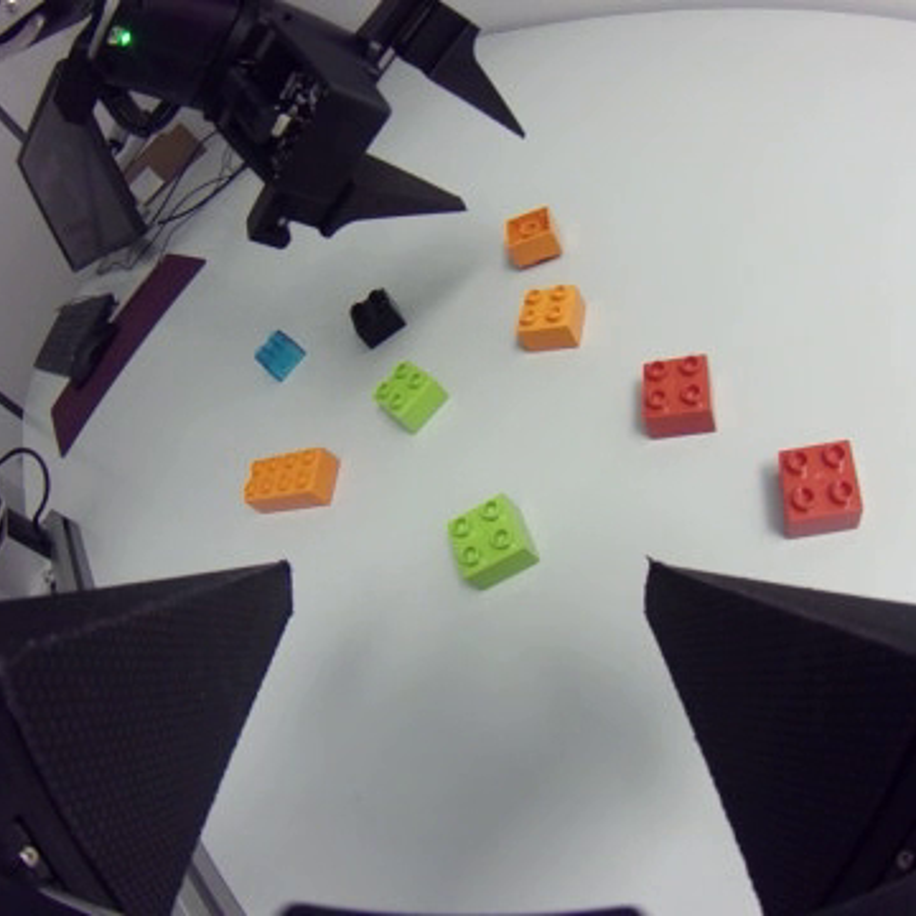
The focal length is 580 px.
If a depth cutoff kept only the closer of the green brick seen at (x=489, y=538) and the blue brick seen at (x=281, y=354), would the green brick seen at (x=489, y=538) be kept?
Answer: yes
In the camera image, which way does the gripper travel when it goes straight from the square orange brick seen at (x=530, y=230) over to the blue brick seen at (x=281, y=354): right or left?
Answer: left
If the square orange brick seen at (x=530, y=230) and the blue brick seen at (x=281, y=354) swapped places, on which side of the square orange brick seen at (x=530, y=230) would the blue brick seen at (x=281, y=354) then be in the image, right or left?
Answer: right
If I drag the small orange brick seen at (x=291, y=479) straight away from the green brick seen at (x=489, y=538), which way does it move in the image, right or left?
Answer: left
